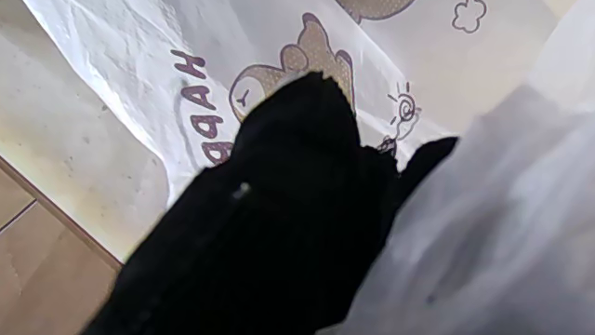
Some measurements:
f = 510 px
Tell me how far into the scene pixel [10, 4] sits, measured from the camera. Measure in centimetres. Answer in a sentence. As far as I can tell, pixel [10, 4] is 67.2 centimeters from the camera.
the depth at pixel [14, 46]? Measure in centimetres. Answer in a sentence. Pixel [14, 46] has a depth from the camera of 64.5 centimeters.
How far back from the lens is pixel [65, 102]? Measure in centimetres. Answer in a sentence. In this image, the depth of pixel [65, 102] is roughly 61.1 centimeters.
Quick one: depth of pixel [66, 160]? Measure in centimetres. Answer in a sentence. The distance from the camera to pixel [66, 160] is 57.7 centimeters.
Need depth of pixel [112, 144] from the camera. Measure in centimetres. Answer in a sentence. The camera is separated from pixel [112, 144] by 58.8 centimeters.
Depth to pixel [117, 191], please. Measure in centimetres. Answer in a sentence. Along the camera's viewing axis, pixel [117, 191] is 56.3 centimeters out.
